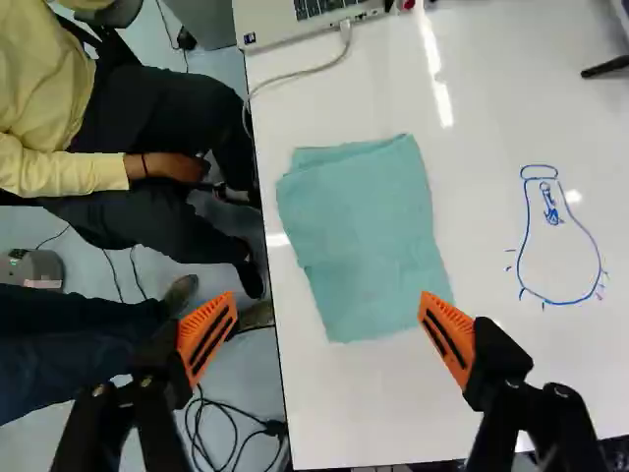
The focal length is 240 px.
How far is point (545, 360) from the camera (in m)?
0.252
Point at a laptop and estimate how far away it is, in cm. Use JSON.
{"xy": [286, 22], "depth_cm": 34.2}
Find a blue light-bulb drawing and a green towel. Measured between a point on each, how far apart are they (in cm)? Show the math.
Blue light-bulb drawing: pixel (526, 251), depth ≈ 27.3 cm
Green towel: pixel (369, 247), depth ≈ 28.5 cm
Difference in the image plane ≈ 18.3 cm
Depth difference = 28.5 - 27.3 = 1.2 cm
Distance = √(difference in the image plane² + depth difference²) = √(18.3² + 1.2²) = 18.3 cm
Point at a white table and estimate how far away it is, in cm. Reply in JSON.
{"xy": [373, 424], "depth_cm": 26.5}
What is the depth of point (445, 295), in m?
0.273
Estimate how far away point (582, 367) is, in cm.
24.5
